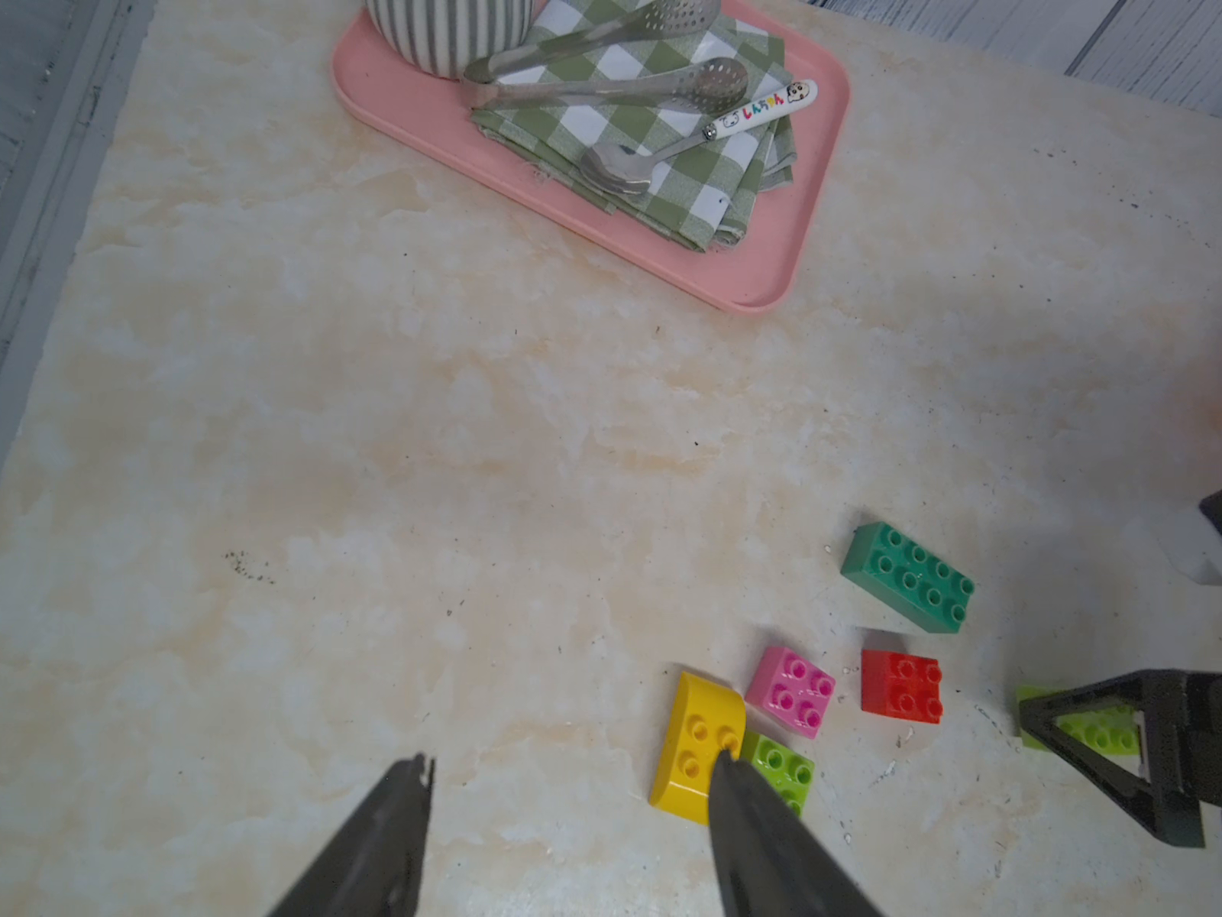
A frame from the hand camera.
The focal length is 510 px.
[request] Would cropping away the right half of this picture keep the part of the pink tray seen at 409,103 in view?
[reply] Yes
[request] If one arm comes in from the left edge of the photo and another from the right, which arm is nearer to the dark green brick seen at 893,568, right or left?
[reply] Right
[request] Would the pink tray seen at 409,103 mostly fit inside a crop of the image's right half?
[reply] No
